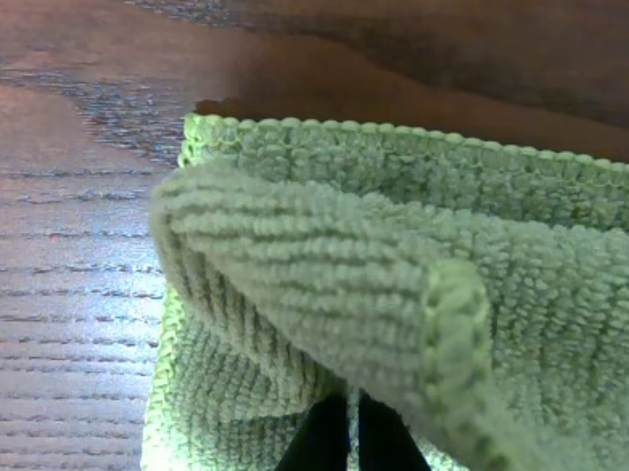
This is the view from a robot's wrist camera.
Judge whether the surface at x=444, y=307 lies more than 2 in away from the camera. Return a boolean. true
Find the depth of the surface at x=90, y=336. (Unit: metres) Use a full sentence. The surface at x=90, y=336 sits 0.092 m from the camera.
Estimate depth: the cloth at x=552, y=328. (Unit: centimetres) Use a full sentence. From the viewpoint of this photo, the cloth at x=552, y=328 is 8.1 cm away.
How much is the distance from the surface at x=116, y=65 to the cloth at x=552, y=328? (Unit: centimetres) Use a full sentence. The direct distance between the surface at x=116, y=65 and the cloth at x=552, y=328 works out to 7.8 cm.
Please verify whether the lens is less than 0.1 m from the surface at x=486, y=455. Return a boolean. true
